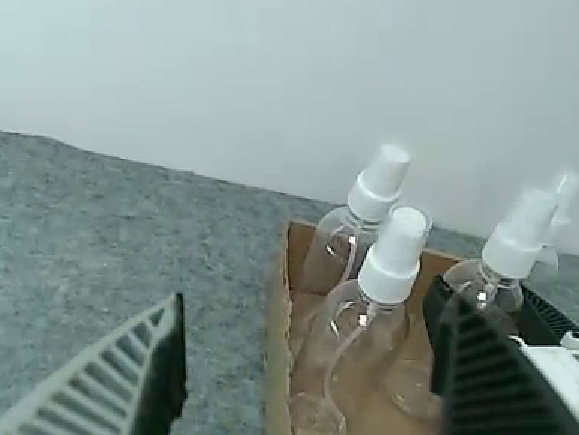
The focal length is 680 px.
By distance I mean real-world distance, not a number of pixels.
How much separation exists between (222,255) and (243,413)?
4.97 inches

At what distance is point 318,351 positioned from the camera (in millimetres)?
328

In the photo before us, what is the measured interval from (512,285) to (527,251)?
0.96 inches

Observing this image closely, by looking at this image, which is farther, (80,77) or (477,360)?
(80,77)

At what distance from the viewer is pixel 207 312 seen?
16.30 inches

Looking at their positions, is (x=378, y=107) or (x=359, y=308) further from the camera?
(x=378, y=107)

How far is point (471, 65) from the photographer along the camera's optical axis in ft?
1.59

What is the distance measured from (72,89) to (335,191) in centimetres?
21.6

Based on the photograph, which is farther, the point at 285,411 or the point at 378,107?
the point at 378,107

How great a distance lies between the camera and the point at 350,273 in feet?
1.22

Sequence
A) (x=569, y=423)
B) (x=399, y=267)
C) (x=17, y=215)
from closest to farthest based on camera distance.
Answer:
(x=569, y=423), (x=399, y=267), (x=17, y=215)

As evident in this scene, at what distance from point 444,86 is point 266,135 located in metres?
0.14

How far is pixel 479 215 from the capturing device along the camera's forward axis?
56.2 centimetres

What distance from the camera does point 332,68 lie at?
484mm

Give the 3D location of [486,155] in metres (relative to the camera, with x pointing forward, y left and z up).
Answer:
(0.530, -0.152, 0.048)

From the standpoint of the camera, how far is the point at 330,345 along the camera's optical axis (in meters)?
0.32

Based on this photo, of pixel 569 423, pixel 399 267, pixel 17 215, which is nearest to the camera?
pixel 569 423

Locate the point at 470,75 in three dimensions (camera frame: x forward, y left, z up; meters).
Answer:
(0.490, -0.129, 0.102)

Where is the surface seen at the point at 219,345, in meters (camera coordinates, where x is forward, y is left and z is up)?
(0.396, 0.041, -0.075)

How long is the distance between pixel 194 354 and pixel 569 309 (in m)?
0.29

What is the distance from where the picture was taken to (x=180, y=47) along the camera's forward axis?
47.0 cm

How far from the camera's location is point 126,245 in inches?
17.36

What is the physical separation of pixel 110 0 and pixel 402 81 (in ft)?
0.70
